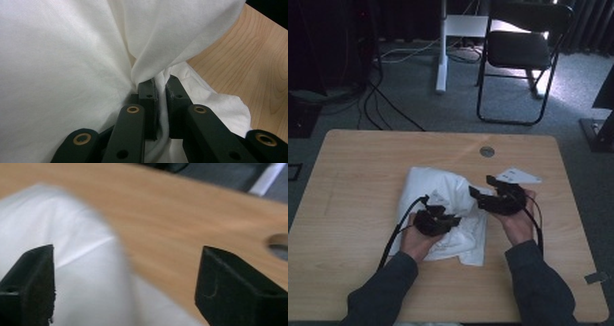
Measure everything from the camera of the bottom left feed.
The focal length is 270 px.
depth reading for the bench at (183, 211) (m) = 0.38
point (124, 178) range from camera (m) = 0.44
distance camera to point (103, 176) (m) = 0.45
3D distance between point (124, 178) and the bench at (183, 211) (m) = 0.13
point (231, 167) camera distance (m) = 1.82
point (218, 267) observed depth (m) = 0.09
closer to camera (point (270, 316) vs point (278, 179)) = point (270, 316)
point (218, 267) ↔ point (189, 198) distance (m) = 0.32
